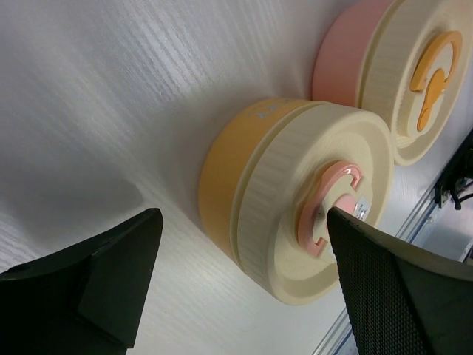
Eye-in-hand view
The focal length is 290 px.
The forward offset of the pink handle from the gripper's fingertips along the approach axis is 0.017 m.
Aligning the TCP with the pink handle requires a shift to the right.
